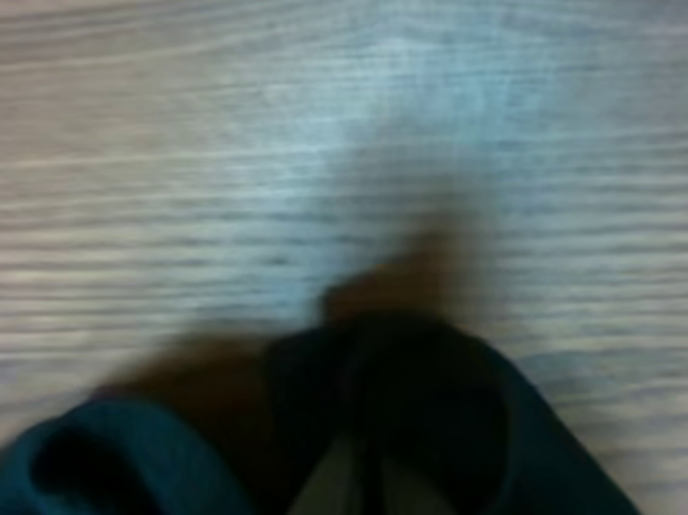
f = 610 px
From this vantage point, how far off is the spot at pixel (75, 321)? 0.172 m.
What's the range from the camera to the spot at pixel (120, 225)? 0.167 m.
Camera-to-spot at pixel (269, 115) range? 0.160 m.
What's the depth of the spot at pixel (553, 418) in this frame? 0.154 m.
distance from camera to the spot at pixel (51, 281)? 0.171 m.
